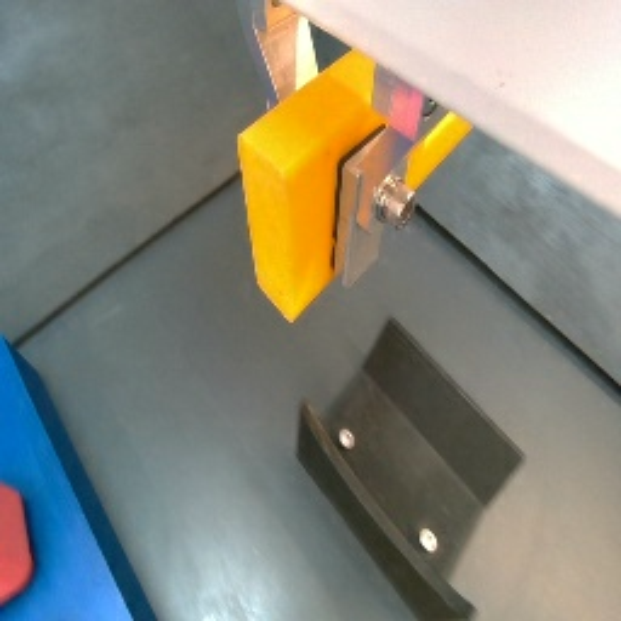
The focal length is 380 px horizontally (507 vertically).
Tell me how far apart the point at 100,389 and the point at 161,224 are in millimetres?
129

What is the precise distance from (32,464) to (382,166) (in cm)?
24.2

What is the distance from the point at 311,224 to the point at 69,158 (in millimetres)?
287

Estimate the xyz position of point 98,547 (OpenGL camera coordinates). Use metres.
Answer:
(-0.116, -0.099, -0.213)

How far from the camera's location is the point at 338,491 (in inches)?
9.78

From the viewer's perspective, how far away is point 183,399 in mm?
304

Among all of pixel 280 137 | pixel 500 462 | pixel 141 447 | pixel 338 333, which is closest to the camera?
pixel 280 137

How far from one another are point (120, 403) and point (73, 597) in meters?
0.117

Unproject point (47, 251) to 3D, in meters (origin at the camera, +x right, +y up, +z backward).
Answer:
(-0.215, 0.039, -0.315)

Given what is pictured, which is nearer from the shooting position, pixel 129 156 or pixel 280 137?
pixel 280 137

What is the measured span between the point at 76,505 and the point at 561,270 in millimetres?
396

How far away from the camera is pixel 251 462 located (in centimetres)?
28.6

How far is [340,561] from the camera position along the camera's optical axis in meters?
0.260

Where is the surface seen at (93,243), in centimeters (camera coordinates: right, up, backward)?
(-18.6, 4.6, -33.4)

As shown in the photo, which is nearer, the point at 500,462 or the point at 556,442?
the point at 500,462

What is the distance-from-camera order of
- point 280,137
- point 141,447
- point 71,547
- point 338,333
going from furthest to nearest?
point 338,333 → point 141,447 → point 71,547 → point 280,137

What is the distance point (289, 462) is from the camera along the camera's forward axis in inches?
11.32

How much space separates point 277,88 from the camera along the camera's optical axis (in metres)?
0.130

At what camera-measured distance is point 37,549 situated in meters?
0.211

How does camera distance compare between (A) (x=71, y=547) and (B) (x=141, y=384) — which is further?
(B) (x=141, y=384)

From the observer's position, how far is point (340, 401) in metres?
0.303

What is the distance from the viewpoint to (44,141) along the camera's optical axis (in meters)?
0.307

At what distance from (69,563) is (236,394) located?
137mm
